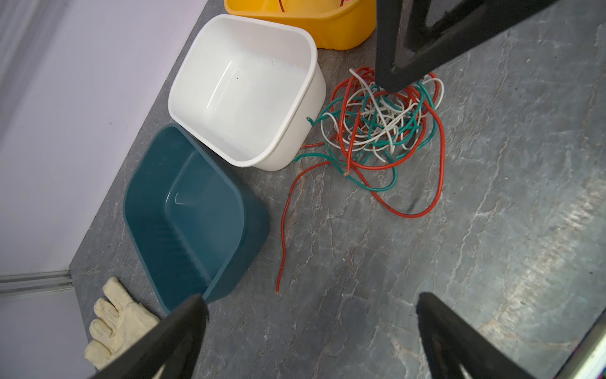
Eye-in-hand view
(1) With the gripper not moving, is it right or left that the white bin at <249, 86> must go in the image to align with it?
Solution: Right
(2) Which way along the left-right axis of the frame is the hand from the yellow bin at <339, 27>?
Solution: Left
(3) Across the image, toward the pale yellow fabric glove at <125, 321>, which way does the yellow bin at <339, 27> need to go? Left or right?
Solution: Left
(4) Up or down: where is the pale yellow fabric glove at <125, 321> in the image relative to the white bin at <249, 86>?
Solution: Down
